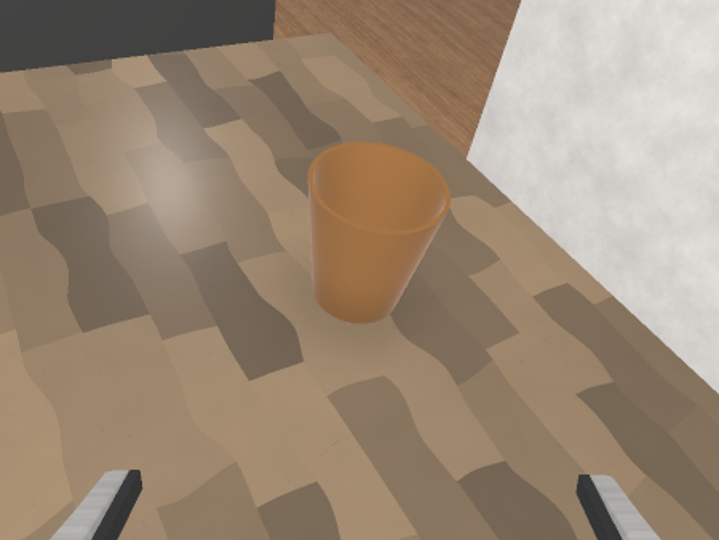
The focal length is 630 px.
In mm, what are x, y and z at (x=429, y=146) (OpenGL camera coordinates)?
(67, 119, -607)

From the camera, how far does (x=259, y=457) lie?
14.09 inches

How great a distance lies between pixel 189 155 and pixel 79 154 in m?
0.085

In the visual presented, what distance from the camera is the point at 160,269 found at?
0.443 meters

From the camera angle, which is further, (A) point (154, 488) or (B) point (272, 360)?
(B) point (272, 360)

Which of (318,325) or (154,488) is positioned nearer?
(154,488)

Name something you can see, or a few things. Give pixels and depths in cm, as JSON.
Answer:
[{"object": "cup", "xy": [374, 198], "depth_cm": 44.5}]

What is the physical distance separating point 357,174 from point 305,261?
81 mm

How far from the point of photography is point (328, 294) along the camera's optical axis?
16.70 inches

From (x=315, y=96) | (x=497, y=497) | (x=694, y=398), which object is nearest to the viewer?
(x=497, y=497)

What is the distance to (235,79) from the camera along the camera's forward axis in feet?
2.074

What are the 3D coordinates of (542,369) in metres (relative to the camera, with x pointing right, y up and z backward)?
(0.127, -0.069, -0.436)

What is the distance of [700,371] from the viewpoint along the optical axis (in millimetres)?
818

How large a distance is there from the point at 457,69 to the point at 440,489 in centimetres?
232.5

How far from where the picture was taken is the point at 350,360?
41.5 cm

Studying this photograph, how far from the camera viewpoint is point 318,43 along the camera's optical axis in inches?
28.06

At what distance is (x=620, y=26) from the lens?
0.775m

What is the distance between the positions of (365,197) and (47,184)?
0.243 m
